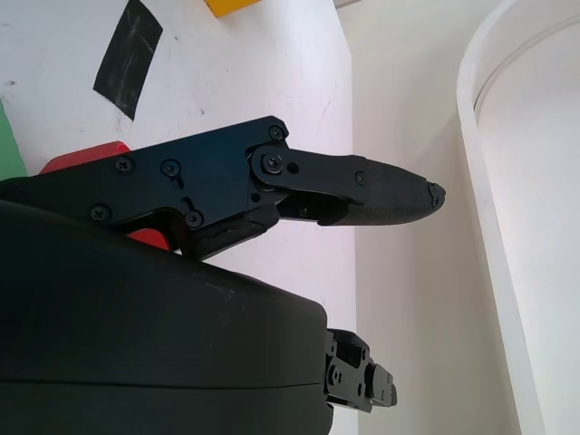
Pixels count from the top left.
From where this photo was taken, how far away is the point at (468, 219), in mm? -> ~746 mm
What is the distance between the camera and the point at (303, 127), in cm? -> ~53.0 cm
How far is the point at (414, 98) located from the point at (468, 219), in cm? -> ~36.3 cm
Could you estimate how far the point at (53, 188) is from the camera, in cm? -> ~6.8 cm
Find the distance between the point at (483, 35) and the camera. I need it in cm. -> ~85.9 cm
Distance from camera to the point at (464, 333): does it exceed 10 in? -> yes
